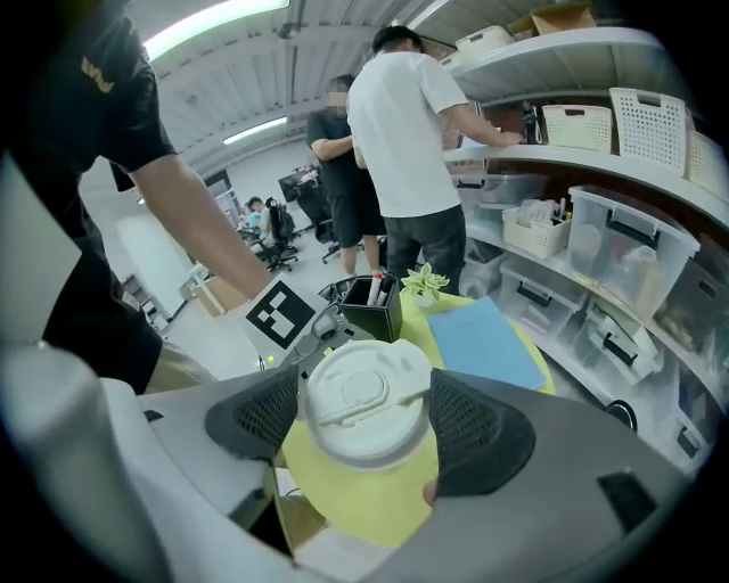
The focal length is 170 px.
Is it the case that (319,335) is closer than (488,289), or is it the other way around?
(319,335)

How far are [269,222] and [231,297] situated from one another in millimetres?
1189

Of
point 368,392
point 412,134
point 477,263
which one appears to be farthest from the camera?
point 477,263

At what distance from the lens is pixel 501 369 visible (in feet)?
0.740

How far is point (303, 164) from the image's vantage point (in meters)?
3.803

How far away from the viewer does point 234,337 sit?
1694mm

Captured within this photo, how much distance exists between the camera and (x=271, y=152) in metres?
3.348

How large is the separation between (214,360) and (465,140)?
2901mm

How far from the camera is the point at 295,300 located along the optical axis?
0.171 meters

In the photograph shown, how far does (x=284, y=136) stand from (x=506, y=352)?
5.071 meters

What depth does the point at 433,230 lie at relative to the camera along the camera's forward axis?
630 millimetres

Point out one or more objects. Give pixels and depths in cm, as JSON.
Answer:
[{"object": "lid", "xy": [365, 397], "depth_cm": 9.4}]

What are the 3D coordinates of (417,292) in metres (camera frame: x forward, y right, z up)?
(0.362, 0.115, -0.012)

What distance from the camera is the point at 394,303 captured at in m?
0.300

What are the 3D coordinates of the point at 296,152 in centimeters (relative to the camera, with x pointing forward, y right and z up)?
(358.9, -172.7, 345.2)

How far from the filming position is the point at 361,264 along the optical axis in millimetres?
2141

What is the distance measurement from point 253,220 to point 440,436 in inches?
111.96

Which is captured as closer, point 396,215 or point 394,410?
point 394,410
